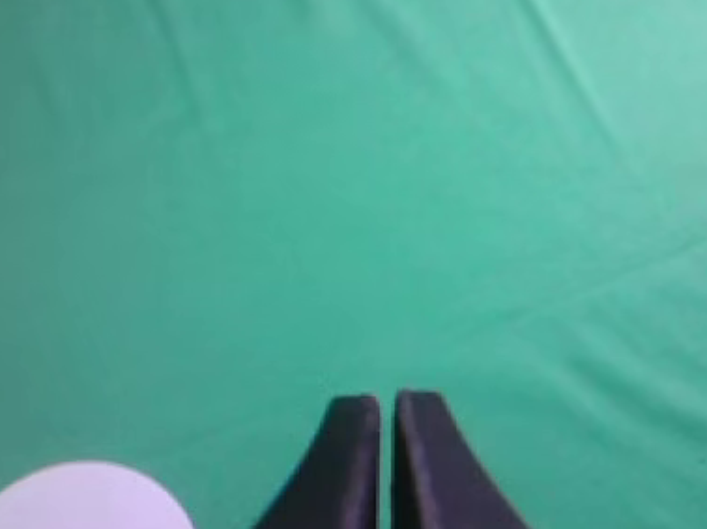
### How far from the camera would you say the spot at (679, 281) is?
About 0.500 metres

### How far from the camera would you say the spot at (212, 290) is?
About 0.502 metres

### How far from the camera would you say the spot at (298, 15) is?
About 0.570 metres

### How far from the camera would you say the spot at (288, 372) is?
About 0.484 metres

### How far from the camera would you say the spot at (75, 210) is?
About 0.521 metres

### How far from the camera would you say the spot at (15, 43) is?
About 0.563 metres

